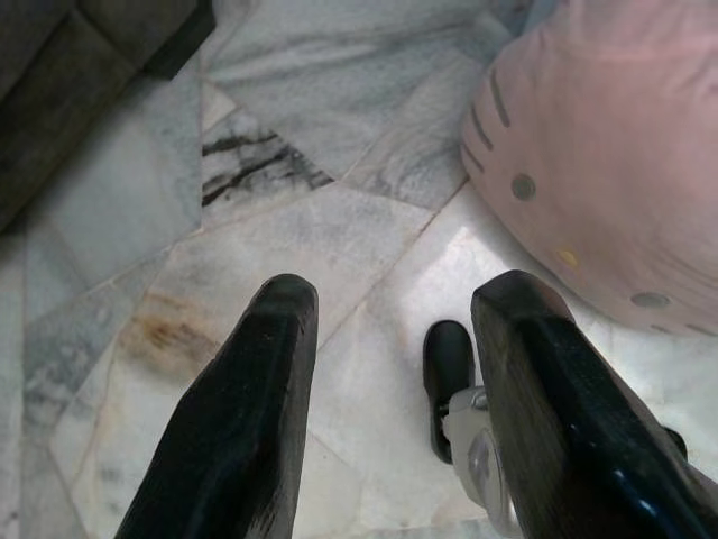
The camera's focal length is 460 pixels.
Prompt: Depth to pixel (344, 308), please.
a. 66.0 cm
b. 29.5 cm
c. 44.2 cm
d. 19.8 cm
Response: a.

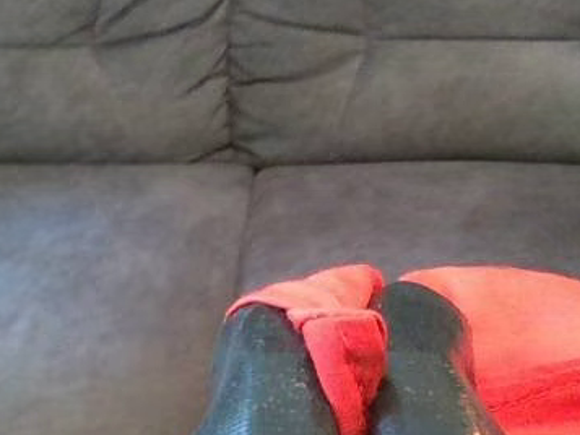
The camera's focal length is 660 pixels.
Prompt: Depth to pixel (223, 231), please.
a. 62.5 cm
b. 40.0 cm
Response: a.

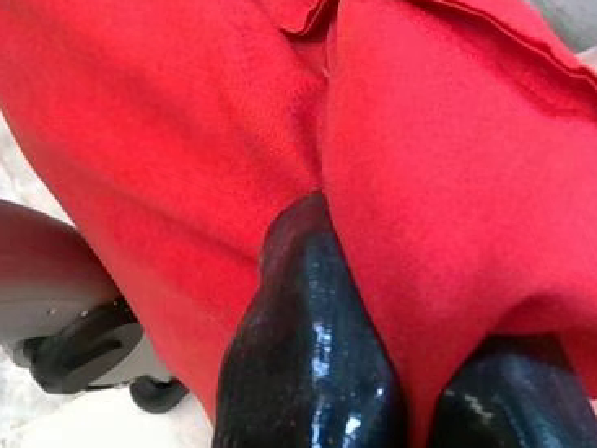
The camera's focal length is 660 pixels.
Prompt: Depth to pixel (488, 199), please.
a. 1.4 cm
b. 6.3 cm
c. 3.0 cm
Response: b.

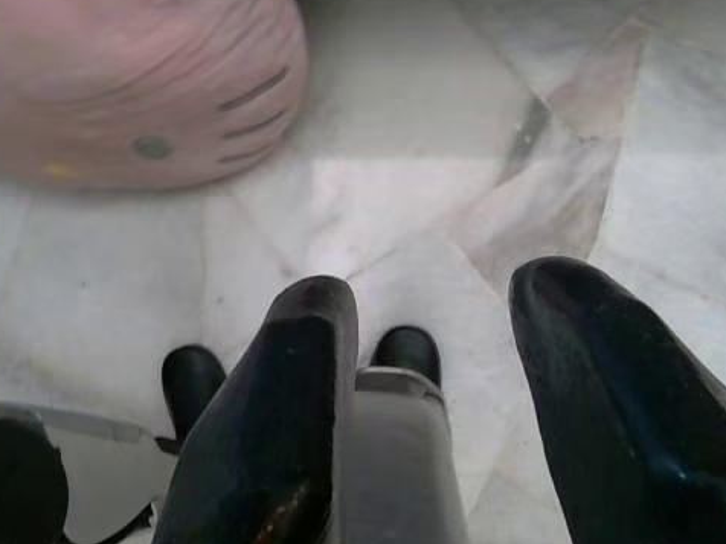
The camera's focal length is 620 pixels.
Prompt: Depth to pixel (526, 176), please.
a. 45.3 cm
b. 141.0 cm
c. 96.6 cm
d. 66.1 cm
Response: d.

